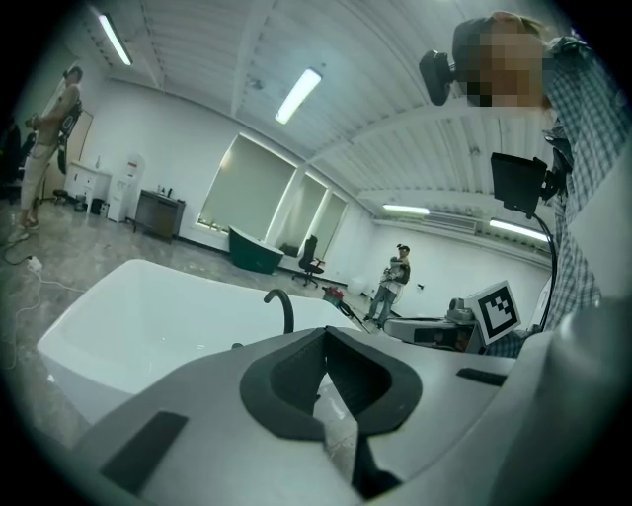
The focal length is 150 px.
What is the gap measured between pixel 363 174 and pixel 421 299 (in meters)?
3.528

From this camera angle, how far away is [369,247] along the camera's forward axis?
522.7 cm

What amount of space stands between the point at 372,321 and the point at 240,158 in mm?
4559

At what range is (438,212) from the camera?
2723 millimetres

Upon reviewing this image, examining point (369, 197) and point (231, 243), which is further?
point (369, 197)

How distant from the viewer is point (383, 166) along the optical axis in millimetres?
2630

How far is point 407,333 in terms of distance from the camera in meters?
0.184

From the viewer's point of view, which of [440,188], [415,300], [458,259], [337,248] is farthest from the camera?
[337,248]

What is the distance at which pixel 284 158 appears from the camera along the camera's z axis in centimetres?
329.2

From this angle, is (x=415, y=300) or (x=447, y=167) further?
(x=415, y=300)

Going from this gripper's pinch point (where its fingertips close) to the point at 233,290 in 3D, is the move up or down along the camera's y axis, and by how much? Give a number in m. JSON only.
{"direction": "down", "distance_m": 0.199}

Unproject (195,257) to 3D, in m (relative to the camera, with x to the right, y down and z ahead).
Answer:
(-2.221, 0.119, 2.205)

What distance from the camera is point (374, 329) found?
255.1cm

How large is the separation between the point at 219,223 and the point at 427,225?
5.097 metres

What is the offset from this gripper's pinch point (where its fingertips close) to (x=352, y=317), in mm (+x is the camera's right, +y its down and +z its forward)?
(617, 1261, 2643)

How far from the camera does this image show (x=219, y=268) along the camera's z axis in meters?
2.323

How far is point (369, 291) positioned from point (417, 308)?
1.613 m

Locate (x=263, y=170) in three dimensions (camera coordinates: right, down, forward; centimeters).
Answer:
(-133.7, -189.0, 314.8)

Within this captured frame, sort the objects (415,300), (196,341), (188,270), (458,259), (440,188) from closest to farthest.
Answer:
(196,341) < (188,270) < (440,188) < (458,259) < (415,300)

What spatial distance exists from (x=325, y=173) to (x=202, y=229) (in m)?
3.149

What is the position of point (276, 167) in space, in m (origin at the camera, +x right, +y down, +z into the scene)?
(-1.047, -2.026, 3.289)

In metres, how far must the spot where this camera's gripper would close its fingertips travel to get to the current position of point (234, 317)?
1.033

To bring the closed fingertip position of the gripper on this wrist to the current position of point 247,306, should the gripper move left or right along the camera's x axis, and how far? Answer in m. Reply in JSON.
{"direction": "left", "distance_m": 0.501}

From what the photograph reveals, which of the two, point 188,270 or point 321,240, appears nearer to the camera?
point 188,270

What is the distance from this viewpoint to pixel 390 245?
15.067 feet

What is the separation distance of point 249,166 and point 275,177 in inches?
25.81

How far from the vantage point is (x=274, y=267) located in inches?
124.80
